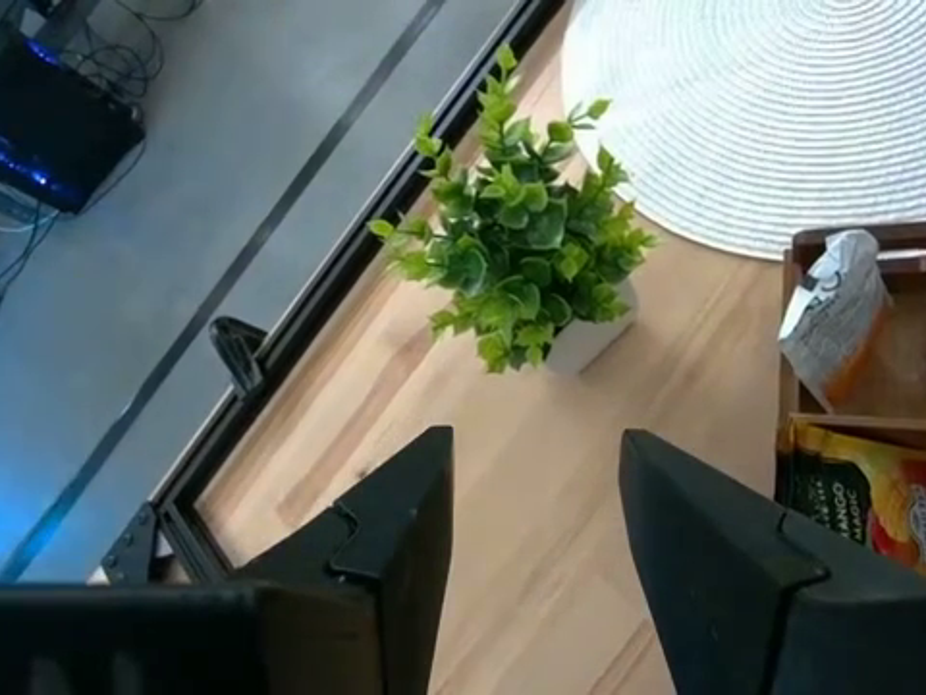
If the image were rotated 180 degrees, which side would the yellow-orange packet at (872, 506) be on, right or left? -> left
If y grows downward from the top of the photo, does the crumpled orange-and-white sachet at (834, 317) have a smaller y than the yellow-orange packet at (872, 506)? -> yes
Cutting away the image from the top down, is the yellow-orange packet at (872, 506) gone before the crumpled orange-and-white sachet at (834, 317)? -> no
